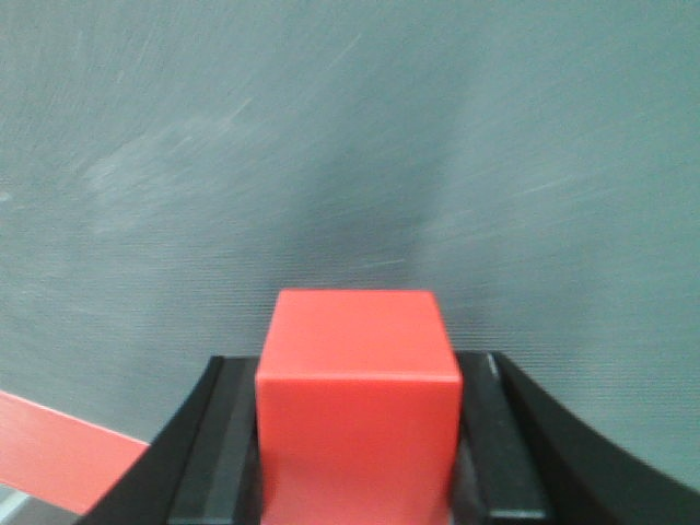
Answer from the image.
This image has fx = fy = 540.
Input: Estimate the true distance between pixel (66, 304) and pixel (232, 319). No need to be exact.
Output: That's roughly 0.07 meters.
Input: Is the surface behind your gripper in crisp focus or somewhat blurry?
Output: Somewhat blurry
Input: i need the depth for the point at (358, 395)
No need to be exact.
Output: Estimated at 0.09 meters.
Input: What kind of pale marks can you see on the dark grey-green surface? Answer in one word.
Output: Scratches
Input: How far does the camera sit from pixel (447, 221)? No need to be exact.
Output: Its depth is about 0.22 meters.
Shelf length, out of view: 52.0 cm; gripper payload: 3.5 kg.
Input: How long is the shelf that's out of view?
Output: 52.0 cm
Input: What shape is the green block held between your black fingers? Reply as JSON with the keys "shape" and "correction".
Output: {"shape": "box-like", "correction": "The block between the fingers is red, not green."}
